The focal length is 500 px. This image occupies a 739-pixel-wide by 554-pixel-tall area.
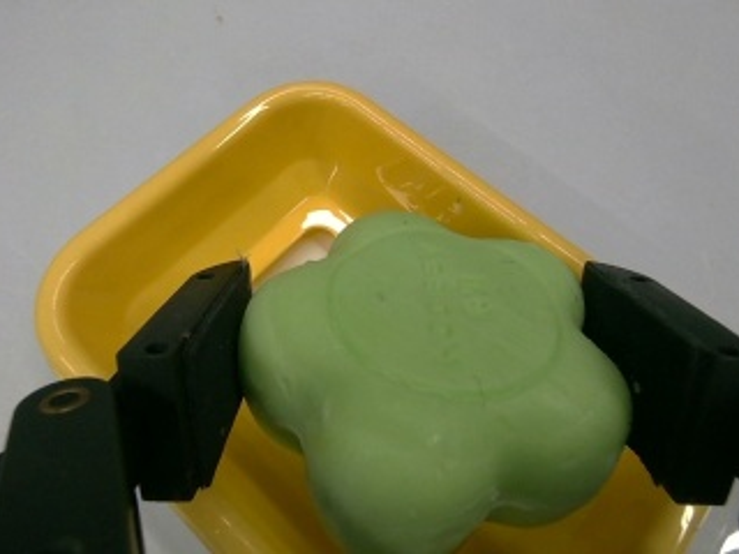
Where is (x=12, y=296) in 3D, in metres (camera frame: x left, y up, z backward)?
(0.101, -0.006, -0.141)

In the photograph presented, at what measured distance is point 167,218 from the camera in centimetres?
11.8

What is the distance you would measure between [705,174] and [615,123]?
0.107 feet

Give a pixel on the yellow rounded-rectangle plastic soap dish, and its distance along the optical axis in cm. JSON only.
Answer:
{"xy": [169, 231], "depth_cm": 12.1}

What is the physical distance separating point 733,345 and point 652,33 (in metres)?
0.168

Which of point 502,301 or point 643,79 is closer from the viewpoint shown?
point 502,301

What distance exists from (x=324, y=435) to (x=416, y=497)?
14 millimetres

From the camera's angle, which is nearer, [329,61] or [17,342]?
[17,342]

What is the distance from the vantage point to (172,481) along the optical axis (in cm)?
6.9

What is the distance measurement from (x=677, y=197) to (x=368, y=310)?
0.432 ft

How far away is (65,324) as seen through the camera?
102 millimetres

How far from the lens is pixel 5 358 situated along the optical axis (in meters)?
0.134

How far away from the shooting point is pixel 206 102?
0.171 meters

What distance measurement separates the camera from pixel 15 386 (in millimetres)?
131

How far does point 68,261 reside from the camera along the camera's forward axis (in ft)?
0.348

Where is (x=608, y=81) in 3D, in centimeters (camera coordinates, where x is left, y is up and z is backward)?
(-8.5, 6.9, -17.7)

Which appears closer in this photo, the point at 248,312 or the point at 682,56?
the point at 248,312

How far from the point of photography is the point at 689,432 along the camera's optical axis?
2.67 inches
